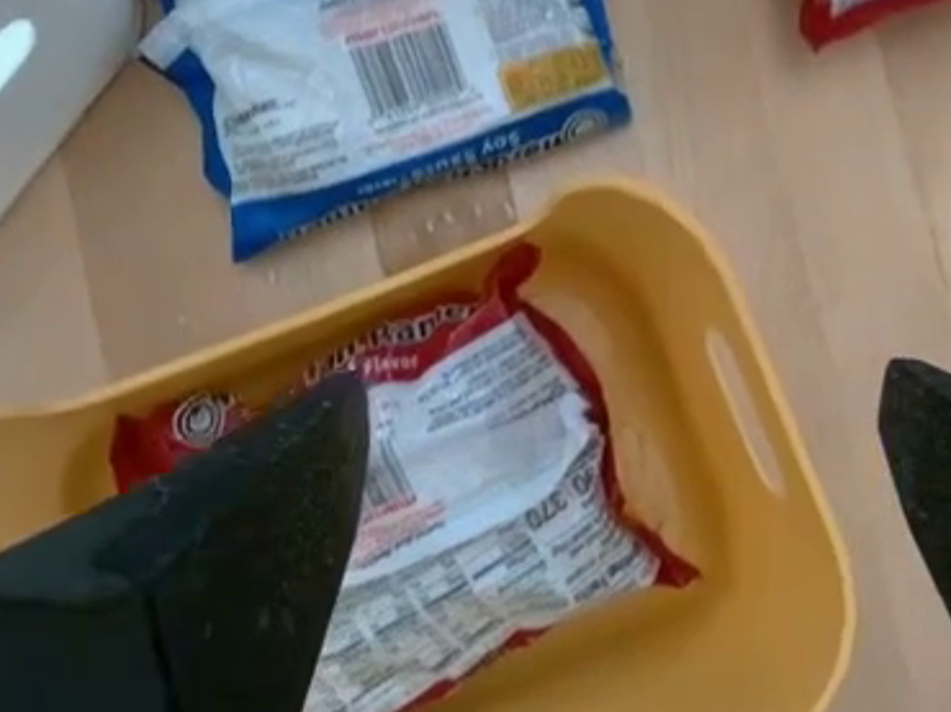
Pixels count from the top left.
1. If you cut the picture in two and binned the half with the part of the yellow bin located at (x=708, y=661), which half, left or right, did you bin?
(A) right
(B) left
A
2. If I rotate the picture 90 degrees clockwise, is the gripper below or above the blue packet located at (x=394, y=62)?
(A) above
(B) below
B
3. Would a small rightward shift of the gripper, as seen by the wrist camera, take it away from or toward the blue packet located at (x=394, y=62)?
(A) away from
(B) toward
A
